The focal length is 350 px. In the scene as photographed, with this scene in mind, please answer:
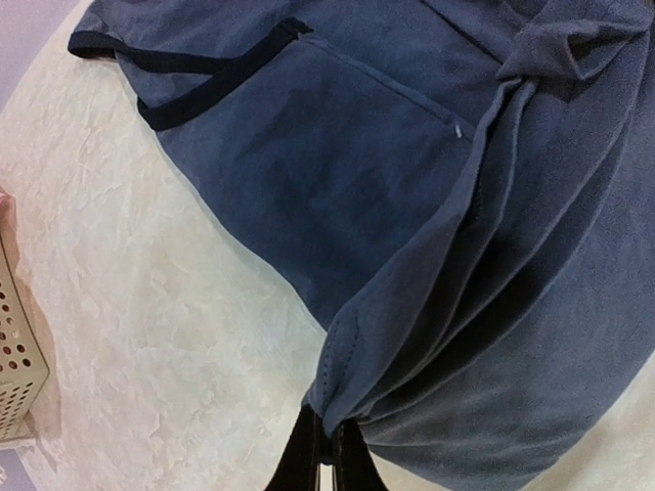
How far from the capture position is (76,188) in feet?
0.77

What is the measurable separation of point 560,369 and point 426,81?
0.15 meters

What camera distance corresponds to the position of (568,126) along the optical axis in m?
0.11

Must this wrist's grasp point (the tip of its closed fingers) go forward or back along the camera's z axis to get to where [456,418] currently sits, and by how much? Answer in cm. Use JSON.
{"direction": "forward", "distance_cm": 2.3}

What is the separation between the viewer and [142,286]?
20.9 cm

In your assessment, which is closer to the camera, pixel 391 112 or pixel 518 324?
pixel 518 324

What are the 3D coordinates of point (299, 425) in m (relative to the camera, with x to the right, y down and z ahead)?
(-0.006, 0.046, 0.078)

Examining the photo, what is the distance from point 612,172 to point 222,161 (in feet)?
0.60

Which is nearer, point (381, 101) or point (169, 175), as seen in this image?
point (381, 101)

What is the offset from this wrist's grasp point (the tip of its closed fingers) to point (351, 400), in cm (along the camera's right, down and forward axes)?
(0.6, -1.2, -1.2)

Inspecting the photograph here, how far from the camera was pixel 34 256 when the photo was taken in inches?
9.81

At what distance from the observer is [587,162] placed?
3.97 inches

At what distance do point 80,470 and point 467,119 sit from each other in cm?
42.3

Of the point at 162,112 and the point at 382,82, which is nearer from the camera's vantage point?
the point at 382,82

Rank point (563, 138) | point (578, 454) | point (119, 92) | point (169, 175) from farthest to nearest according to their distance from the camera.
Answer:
point (119, 92) → point (169, 175) → point (578, 454) → point (563, 138)

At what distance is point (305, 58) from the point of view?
0.552 ft

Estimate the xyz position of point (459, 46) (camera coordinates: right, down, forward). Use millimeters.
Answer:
(73, -105, 159)

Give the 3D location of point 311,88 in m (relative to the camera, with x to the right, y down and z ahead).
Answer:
(-0.007, -0.078, 0.167)

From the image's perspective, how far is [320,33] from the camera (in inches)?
7.09

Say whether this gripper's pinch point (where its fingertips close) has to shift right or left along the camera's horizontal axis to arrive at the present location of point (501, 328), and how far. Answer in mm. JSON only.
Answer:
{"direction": "right", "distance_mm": 62}

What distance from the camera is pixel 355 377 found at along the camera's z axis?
8.3cm

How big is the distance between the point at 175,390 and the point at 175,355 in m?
0.03

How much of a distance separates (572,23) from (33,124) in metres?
0.45

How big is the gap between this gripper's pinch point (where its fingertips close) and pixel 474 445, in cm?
7.6

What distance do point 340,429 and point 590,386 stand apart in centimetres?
12.9

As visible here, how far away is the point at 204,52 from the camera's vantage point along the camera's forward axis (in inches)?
7.76

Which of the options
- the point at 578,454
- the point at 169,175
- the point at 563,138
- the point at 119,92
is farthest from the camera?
the point at 119,92
